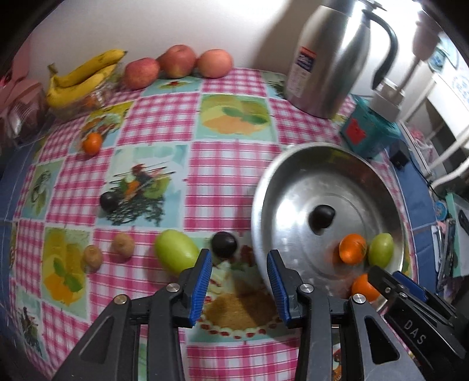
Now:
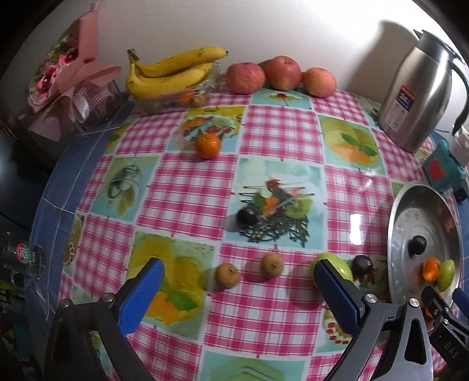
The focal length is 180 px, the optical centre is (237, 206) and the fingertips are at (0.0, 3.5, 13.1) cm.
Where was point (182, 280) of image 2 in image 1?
[71, 265]
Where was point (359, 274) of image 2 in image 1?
[224, 254]
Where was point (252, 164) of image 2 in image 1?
[124, 154]
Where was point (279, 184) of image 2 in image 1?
[143, 168]
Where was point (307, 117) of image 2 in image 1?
[189, 98]
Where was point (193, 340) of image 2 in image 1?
[84, 320]
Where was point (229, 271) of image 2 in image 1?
[89, 251]
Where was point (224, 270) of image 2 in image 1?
[86, 251]
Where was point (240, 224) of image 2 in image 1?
[106, 210]
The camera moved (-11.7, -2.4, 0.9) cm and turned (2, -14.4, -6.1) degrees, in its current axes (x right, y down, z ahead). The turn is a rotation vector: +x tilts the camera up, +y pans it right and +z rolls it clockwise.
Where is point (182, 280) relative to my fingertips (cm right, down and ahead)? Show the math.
Match in image 1: (71, 265)
Lens distortion: too large to triangulate
Estimated depth ≈ 18.8 cm
Right of the camera ≈ -6.4 cm
Down from the camera ≈ 8.5 cm
From the fingertips = (right, down, depth) − fingertips = (-6.4, 8.5, 18.8) − (0.0, 3.5, 13.1) = (-6.4, 5.0, 5.7) cm
Between the fingers? no
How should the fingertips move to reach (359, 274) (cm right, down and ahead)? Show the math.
Match in image 1: (224, 254)
Lens distortion: too large to triangulate
Estimated depth ≈ 15.6 cm
Right of the camera ≈ 13.6 cm
Down from the camera ≈ 7.6 cm
From the fingertips = (right, down, depth) − fingertips = (13.6, 7.6, 15.6) − (0.0, 3.5, 13.1) = (13.6, 4.1, 2.5) cm
Between the fingers? no
